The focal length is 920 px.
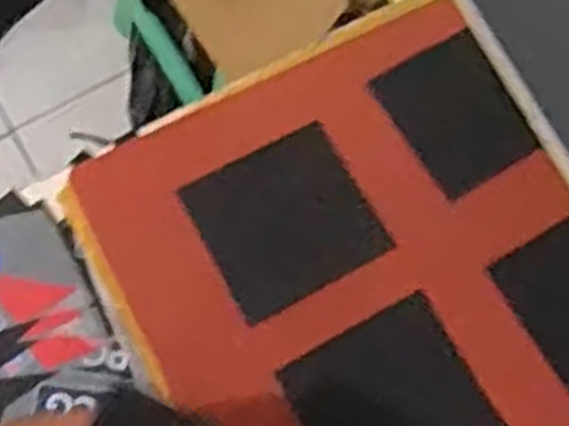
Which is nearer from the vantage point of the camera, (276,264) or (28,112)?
(276,264)

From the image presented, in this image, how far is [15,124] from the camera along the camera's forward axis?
4.348 feet

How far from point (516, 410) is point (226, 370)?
160mm

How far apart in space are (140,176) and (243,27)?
0.303 metres

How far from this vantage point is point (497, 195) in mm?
558

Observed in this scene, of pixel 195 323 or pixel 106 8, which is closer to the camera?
pixel 195 323

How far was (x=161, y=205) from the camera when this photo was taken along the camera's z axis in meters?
0.531

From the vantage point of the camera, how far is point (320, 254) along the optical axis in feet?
1.768

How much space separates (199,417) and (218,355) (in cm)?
3.5

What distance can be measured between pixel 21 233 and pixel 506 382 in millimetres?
347

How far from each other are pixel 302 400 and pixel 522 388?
121 mm

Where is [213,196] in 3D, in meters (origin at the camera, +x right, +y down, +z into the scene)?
(-0.042, -0.010, 0.534)

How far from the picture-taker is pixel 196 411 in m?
0.513

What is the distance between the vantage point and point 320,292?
53.6cm

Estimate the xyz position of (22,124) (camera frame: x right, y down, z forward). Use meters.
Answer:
(-0.383, -0.129, 1.323)

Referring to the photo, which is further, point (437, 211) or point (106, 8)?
point (106, 8)

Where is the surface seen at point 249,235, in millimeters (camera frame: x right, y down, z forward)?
(-20, 12, 535)

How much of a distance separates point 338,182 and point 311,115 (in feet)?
0.142

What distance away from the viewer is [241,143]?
0.541m

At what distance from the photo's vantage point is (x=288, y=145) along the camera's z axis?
0.547 meters

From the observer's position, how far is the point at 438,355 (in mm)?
533
